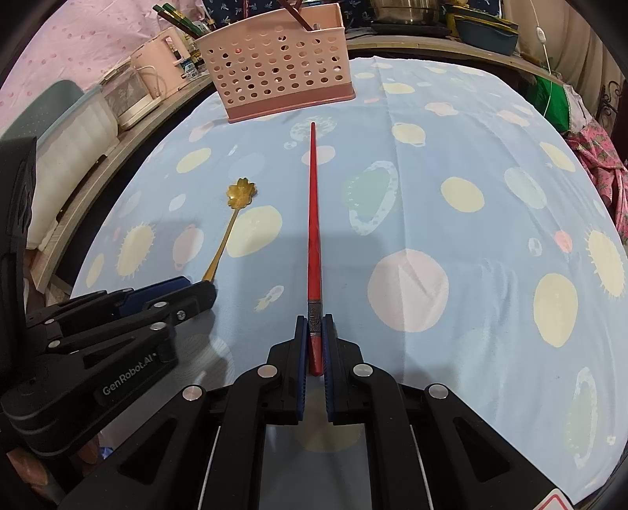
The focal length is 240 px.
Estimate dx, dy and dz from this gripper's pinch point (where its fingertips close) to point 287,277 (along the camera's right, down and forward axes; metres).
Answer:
(-0.018, -0.028, 0.017)

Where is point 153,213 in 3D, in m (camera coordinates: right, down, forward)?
(-0.182, -0.057, 0.226)

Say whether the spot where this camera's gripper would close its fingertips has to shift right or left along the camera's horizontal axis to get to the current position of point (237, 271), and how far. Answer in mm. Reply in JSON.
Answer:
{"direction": "left", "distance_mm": 53}

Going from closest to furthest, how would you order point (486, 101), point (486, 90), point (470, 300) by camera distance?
point (470, 300), point (486, 101), point (486, 90)

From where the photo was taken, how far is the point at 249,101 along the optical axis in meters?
0.266

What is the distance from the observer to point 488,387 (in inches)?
3.45

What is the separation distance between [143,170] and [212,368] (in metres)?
0.361

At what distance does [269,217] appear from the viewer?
0.176m

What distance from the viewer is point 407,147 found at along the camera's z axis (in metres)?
0.183

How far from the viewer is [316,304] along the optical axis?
0.130 metres

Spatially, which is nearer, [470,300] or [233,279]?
[470,300]

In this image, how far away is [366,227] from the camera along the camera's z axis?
0.152 metres

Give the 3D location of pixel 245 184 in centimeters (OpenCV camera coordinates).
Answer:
(-5.8, -6.6, 19.0)

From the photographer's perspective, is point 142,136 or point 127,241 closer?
point 127,241

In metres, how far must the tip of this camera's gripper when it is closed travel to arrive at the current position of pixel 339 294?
0.023

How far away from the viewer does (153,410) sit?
0.115 meters

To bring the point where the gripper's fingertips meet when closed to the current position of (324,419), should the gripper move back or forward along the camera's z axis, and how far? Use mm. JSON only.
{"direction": "back", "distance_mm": 29}

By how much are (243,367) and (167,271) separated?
0.364 feet

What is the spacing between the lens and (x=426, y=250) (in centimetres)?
13.4

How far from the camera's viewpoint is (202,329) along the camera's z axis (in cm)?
14.1

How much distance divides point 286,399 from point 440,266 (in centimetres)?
10.8

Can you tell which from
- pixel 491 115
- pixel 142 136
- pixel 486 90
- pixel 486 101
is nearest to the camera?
pixel 491 115

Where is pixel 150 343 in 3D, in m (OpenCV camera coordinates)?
(-0.054, 0.026, 0.063)

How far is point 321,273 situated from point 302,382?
7.7 centimetres

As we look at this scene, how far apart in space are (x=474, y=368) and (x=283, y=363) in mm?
94

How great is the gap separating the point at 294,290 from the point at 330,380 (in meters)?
0.073

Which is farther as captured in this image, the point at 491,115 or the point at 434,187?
the point at 491,115
